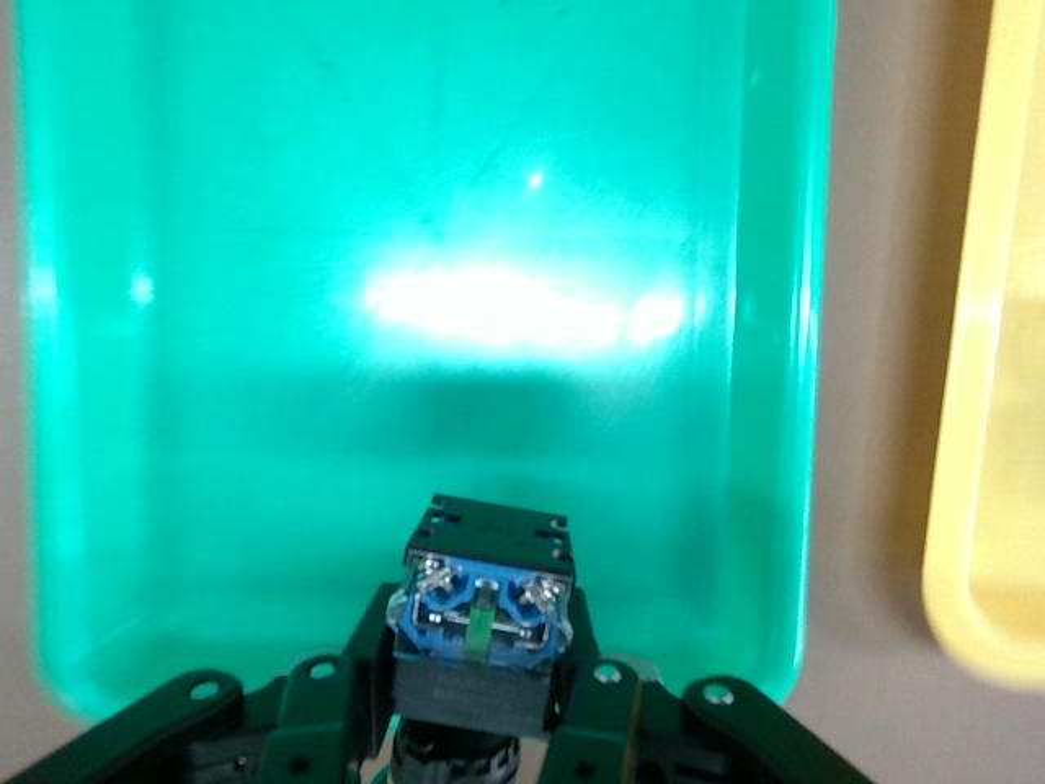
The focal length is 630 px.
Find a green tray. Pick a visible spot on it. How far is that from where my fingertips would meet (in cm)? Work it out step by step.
Where the fingertips would meet: at (485, 624), depth ≈ 16.4 cm
Green tray: at (364, 257), depth ≈ 22.3 cm
Ahead = object depth - fingertip depth = 22.3 - 16.4 = 5.9 cm
Right of the fingertips ≈ -4.6 cm
Down from the fingertips ≈ -10.8 cm
Total distance = √(ahead² + right² + down²) = √(5.9² + (-4.6)² + (-10.8)²) = 13.1 cm
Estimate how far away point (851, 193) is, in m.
0.223
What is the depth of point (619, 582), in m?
0.232
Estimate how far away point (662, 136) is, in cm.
22.1
